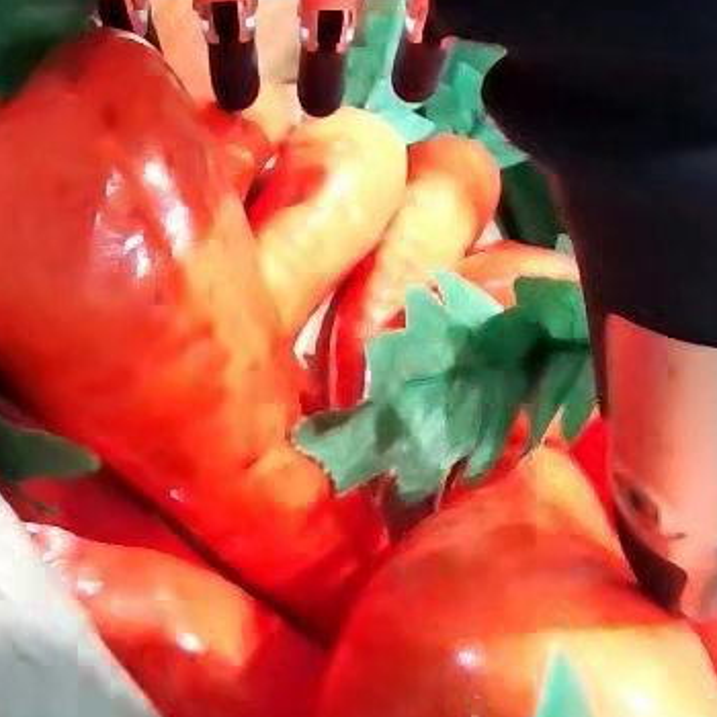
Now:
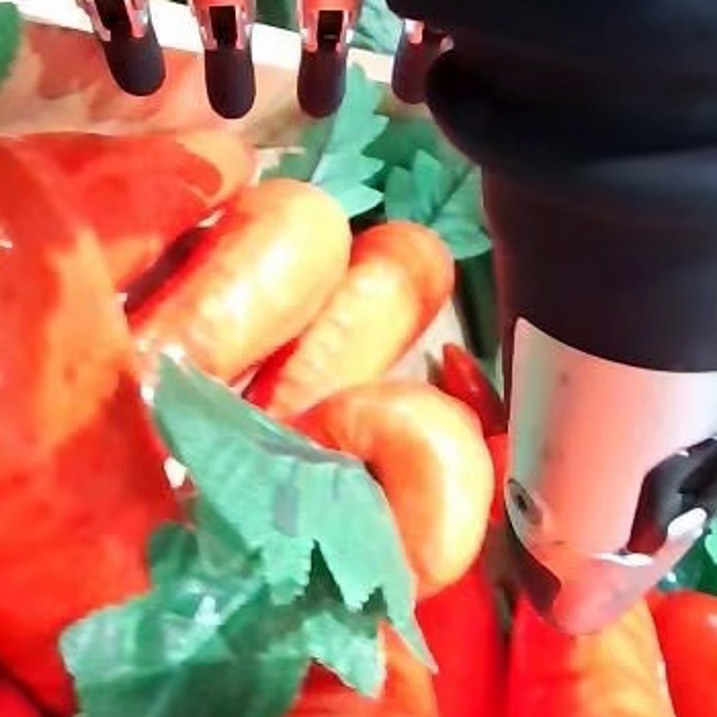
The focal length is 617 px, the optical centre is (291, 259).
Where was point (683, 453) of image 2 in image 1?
moved
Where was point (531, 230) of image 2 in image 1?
on the gripper
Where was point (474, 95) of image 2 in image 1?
on the gripper
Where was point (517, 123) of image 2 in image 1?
on the gripper
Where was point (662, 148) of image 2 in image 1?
on the gripper
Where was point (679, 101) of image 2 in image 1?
on the gripper
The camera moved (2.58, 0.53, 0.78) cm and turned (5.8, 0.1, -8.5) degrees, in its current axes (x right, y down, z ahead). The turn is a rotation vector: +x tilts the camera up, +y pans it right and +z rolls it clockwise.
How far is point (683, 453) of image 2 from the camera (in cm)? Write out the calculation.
Same point in image 1: it moved, so can't triangulate
Depth ≈ 8.3 cm
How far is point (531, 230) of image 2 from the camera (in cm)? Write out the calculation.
Same point in image 1: it moves with the camera, so can't triangulate
Depth ≈ 7.4 cm
